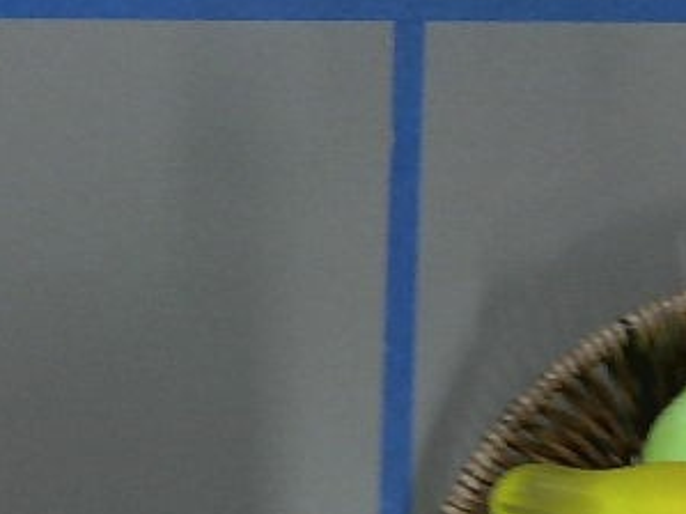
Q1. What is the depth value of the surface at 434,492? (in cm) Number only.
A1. 33.6

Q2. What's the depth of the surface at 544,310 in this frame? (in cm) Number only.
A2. 33.6

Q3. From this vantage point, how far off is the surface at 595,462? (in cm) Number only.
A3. 31.0

